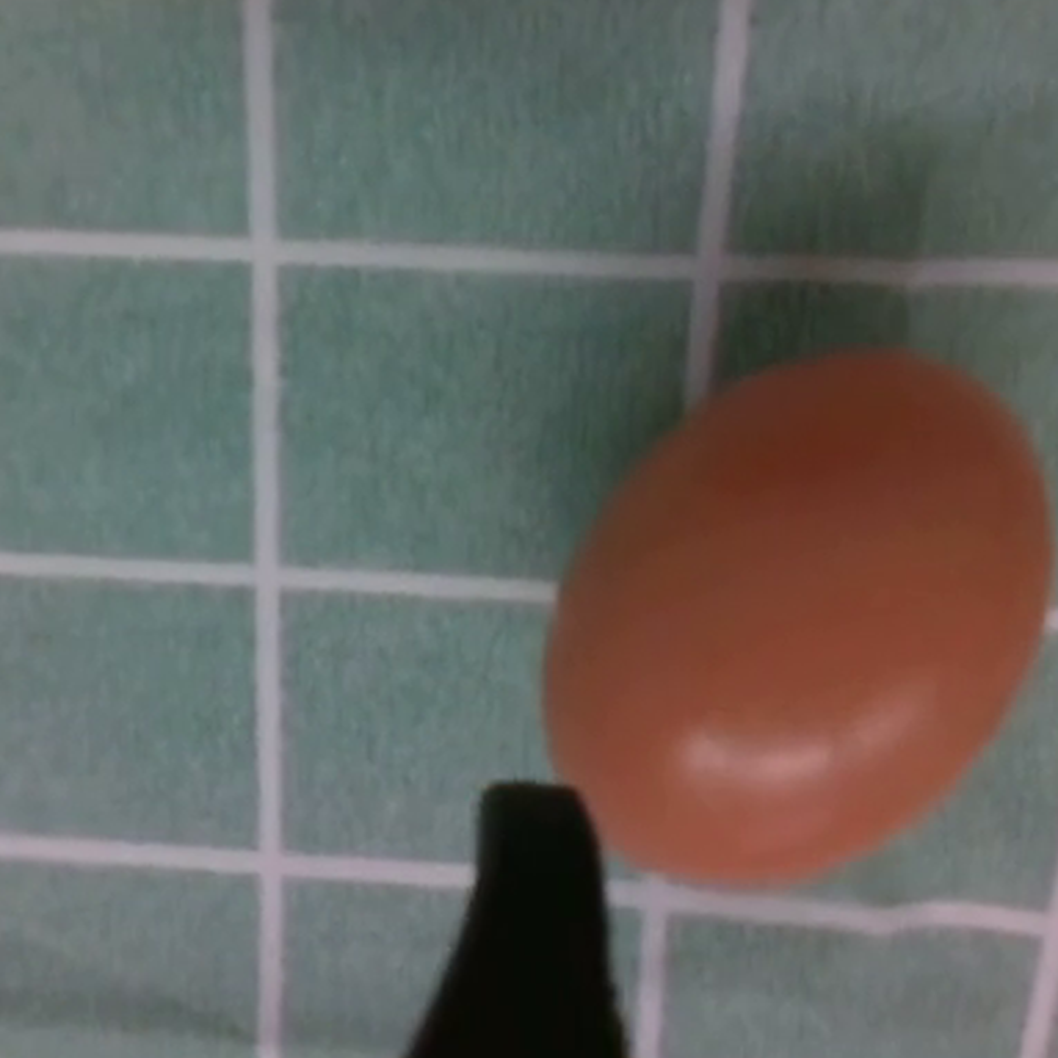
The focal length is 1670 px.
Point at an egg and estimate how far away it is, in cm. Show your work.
Location: (799, 611)
Edges: (630, 475), (971, 765)
Apparent size = sqrt((971 - 630)^2 + (765 - 475)^2) = 448 px
Actual size: about 4.6 cm
Distance from the camera = focal length * actual size / apparent size = 1670 * 4.6 / 448 = 17.1 cm
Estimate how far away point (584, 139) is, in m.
0.198
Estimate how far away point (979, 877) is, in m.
0.229
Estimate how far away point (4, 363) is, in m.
0.219
